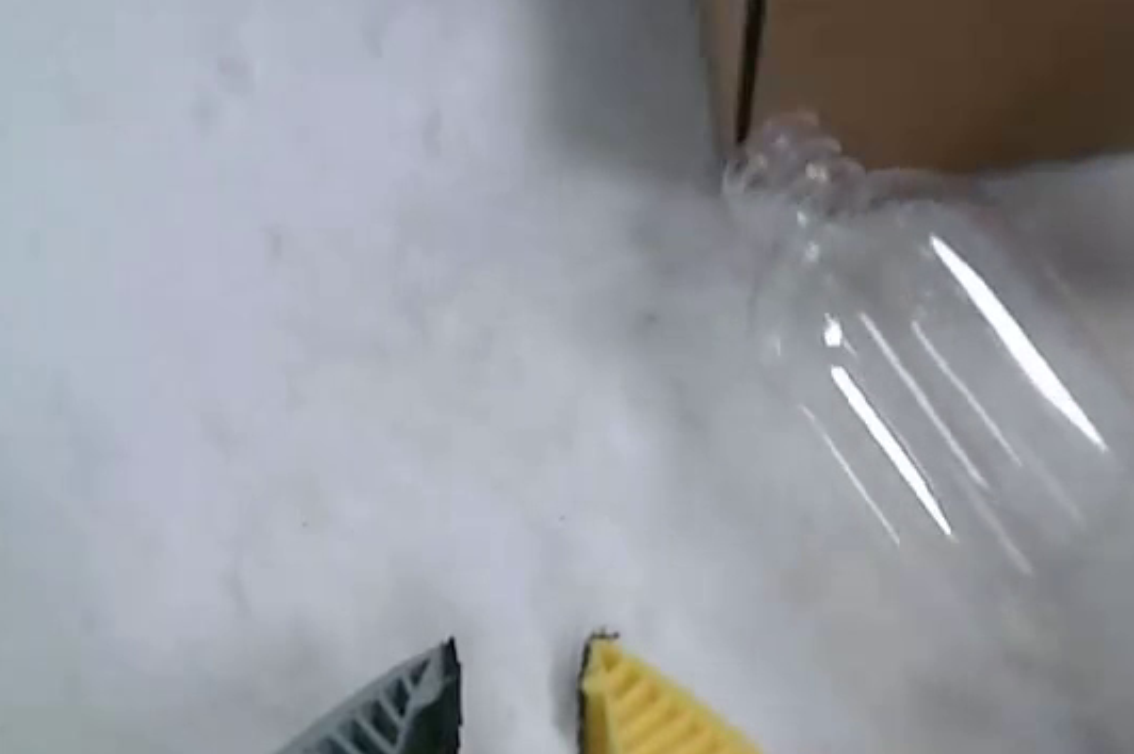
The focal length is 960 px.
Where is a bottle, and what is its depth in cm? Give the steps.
Pixel: (1024, 501)
Endpoints: (851, 580), (1107, 374)
Span in pixels = √((1107 - 851)² + (580 - 374)²) = 329 px
Physical span ≈ 5.4 cm
Depth = focal length × physical span / span in pixels = 960 × 5.4 / 329 = 15.8 cm
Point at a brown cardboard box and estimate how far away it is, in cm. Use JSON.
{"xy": [947, 79], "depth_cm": 15.1}
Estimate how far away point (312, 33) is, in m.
0.203
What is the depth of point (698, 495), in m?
0.164
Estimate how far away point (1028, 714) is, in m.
0.148
